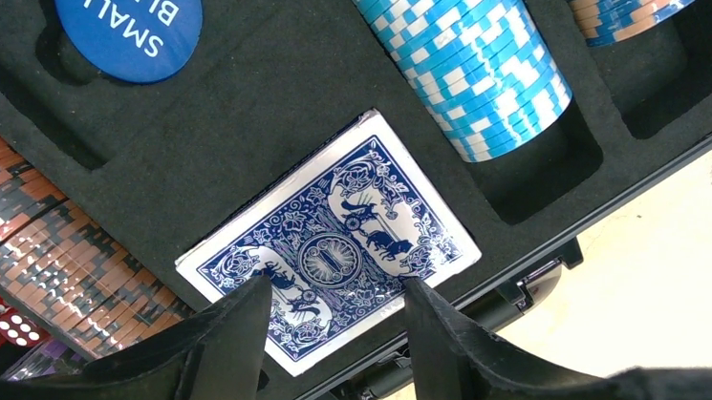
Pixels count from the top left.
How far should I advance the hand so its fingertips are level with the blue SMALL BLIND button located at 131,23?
Roughly 5.9cm.
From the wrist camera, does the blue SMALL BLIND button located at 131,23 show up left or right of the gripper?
Looks like left.
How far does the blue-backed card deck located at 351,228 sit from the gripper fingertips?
Distance is 2.2cm.
